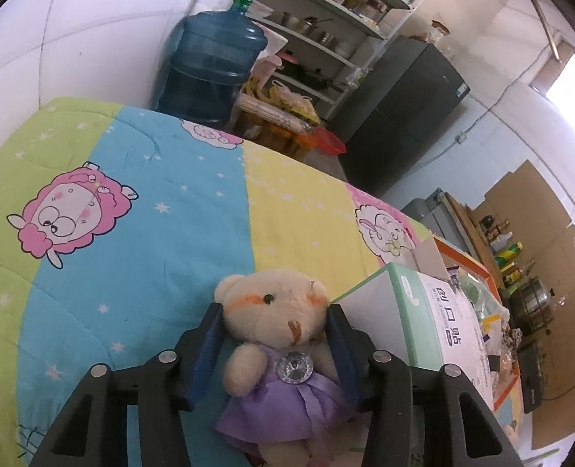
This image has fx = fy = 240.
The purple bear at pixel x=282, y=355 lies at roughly 9.6 cm from the camera.
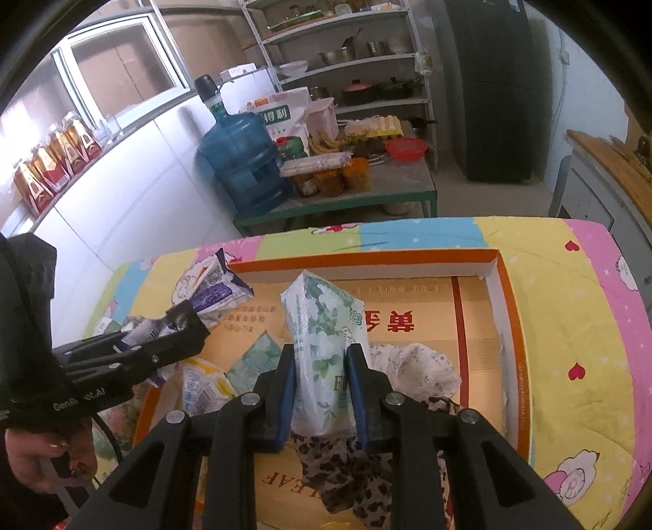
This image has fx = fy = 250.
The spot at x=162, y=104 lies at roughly 63.5 cm from the camera.
